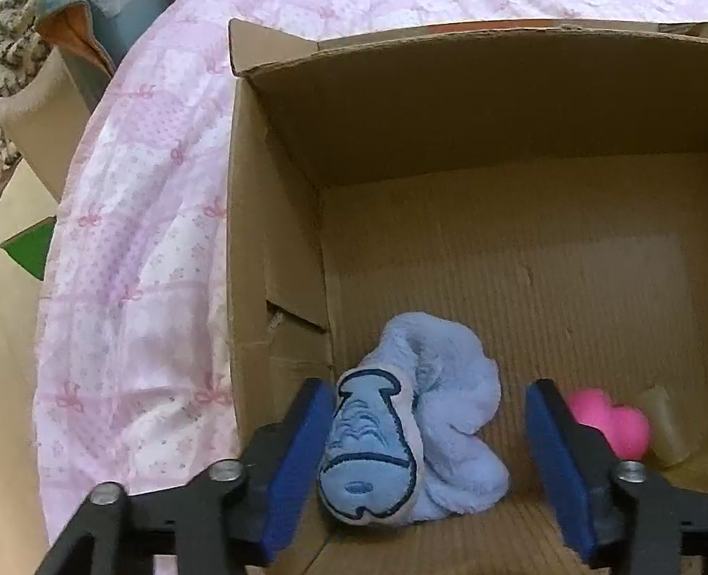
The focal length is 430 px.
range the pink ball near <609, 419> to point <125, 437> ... 10.4in
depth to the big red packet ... no big red packet in this image
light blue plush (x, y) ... <433, 427>
